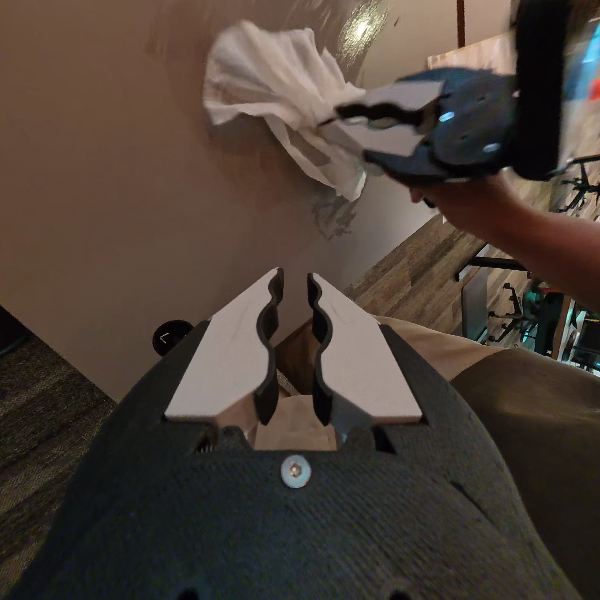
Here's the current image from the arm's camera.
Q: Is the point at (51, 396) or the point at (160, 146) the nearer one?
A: the point at (160, 146)
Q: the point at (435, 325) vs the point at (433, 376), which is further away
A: the point at (435, 325)
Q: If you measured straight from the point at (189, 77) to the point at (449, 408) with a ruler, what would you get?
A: 0.258m
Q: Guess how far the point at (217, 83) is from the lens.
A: 0.198m
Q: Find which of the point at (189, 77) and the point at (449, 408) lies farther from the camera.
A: the point at (189, 77)
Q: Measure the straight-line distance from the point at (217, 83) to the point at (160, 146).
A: 0.069m
